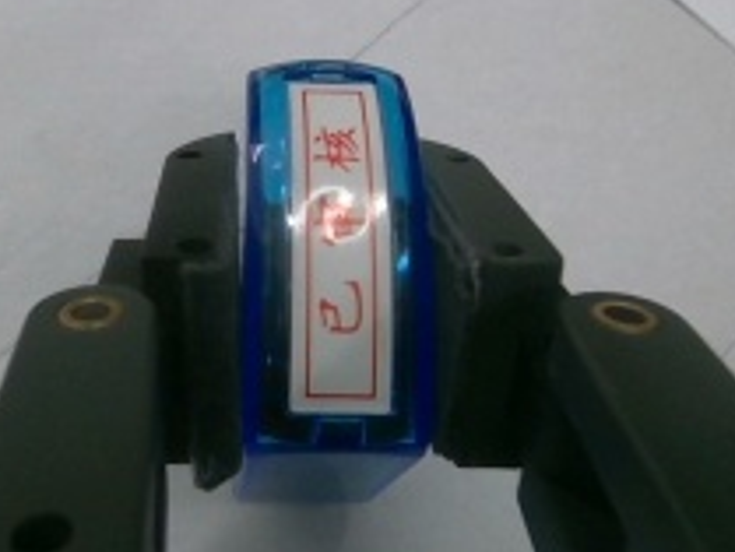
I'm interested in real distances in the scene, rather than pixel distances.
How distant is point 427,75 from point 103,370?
111 mm

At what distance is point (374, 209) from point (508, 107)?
0.074m

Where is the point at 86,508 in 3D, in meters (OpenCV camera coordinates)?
(-0.021, 0.017, 0.053)

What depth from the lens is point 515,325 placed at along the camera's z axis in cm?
9.0

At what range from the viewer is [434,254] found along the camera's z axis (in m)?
0.099

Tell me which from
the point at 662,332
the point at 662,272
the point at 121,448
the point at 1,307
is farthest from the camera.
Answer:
the point at 662,272

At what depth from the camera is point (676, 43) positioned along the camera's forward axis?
173mm

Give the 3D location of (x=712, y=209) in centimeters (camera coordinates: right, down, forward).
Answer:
(6.7, -1.3, 16.0)

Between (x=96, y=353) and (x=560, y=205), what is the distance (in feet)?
0.354

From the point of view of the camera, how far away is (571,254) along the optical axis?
0.152 meters

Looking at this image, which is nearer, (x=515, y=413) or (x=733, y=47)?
(x=515, y=413)

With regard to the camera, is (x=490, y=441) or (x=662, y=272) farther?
(x=662, y=272)

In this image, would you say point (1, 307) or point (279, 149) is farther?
point (1, 307)

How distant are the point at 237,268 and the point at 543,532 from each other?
4.5cm

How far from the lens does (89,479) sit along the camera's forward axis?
2.21 inches

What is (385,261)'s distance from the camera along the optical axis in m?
0.096

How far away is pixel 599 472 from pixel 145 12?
0.129m

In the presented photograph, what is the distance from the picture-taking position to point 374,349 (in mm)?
95

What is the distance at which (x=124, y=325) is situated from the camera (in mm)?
75

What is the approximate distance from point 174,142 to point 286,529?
0.247ft

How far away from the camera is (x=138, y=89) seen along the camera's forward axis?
5.86 inches

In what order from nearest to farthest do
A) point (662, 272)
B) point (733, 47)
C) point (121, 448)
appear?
1. point (121, 448)
2. point (662, 272)
3. point (733, 47)

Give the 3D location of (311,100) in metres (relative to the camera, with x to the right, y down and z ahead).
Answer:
(-0.008, -0.024, 0.103)
